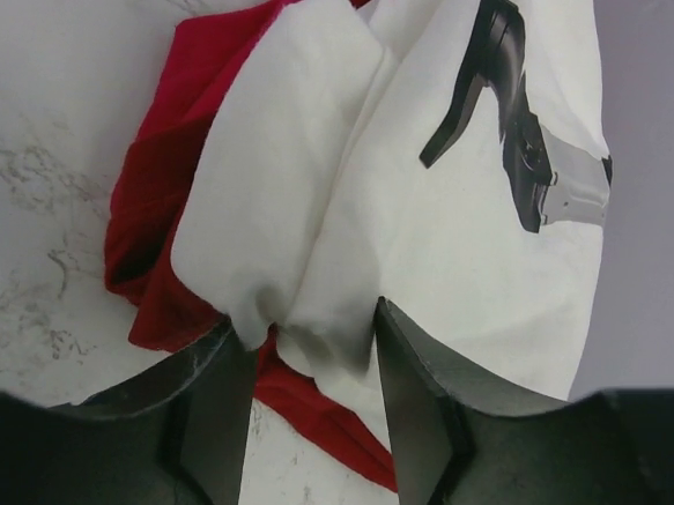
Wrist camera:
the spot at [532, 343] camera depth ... 21.0 cm.
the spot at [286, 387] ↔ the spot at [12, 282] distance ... 10.1 cm.
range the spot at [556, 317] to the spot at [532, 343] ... 2.1 cm.
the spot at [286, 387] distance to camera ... 17.8 cm.
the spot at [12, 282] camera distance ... 12.2 cm.
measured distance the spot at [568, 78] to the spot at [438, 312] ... 13.7 cm.
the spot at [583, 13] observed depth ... 21.1 cm.
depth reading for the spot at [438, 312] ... 17.0 cm.
